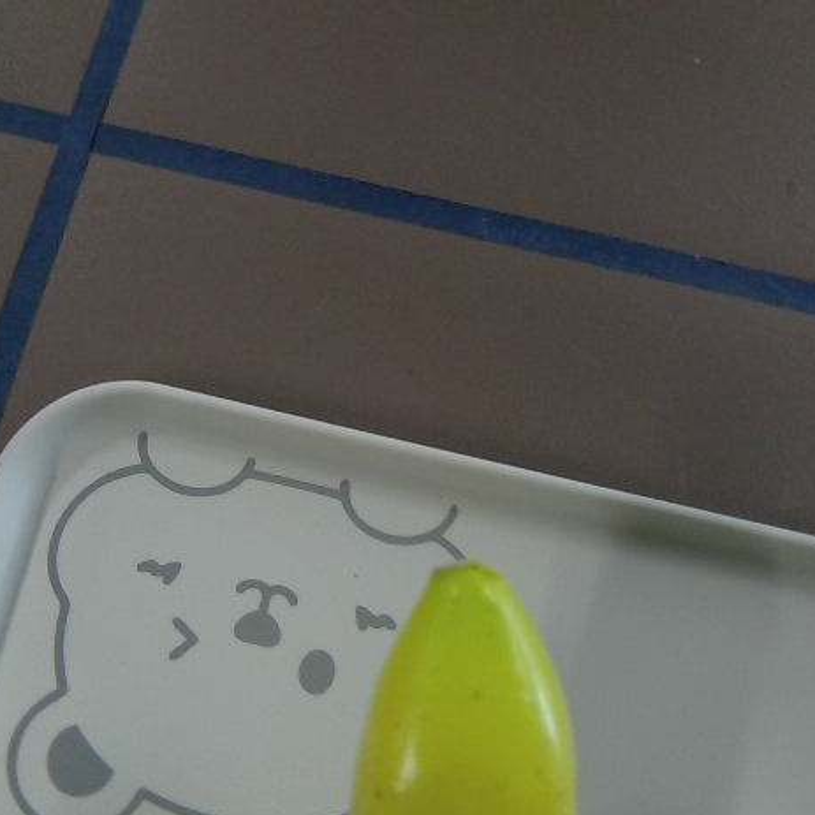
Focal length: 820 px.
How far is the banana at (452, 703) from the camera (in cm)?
12.5
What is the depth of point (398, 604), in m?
0.209
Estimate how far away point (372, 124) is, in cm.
24.1
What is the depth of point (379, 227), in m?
0.234
